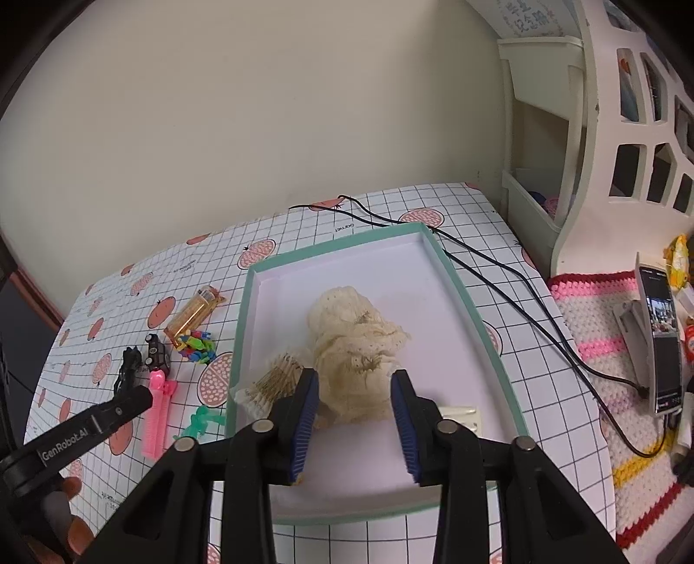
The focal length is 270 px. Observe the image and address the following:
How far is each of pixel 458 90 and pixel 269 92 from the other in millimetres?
329

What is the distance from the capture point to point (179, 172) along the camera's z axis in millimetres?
433

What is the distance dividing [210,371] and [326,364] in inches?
6.81

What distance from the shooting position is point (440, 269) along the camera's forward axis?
0.930 feet

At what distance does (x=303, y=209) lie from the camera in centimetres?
46.1

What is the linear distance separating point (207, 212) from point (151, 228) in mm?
193

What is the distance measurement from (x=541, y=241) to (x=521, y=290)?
17.4 cm

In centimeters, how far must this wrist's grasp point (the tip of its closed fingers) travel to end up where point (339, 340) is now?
6.2

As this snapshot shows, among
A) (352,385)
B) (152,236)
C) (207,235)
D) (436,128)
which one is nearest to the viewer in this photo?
(352,385)

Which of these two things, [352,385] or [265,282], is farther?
[265,282]

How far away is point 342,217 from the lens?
41.3 centimetres

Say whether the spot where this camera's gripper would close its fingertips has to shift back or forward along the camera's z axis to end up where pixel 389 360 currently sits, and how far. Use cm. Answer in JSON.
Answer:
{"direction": "forward", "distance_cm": 7.8}

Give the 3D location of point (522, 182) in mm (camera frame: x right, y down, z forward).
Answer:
(347, -251, 420)

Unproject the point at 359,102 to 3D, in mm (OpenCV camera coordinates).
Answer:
(14, -348, 358)

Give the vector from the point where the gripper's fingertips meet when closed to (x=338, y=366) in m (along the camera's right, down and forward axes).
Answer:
(-0.010, 0.007, 0.060)

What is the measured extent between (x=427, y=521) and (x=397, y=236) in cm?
30.6

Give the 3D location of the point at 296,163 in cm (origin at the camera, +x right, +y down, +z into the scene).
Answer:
(-10.5, -27.1, 44.9)

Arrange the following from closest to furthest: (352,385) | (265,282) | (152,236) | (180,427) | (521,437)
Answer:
(521,437) < (352,385) < (180,427) < (265,282) < (152,236)

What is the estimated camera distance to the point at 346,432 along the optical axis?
202mm

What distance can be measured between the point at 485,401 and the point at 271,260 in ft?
0.949

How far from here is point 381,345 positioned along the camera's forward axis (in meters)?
0.193

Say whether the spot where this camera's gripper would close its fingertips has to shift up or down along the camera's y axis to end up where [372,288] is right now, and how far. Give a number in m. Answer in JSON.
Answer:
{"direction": "up", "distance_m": 0.056}

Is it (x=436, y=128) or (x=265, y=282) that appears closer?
(x=265, y=282)

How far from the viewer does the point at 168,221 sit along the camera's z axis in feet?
1.706

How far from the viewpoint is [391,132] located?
40.2 centimetres

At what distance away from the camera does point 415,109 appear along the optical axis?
1.193ft

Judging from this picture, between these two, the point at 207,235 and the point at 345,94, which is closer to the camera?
the point at 345,94
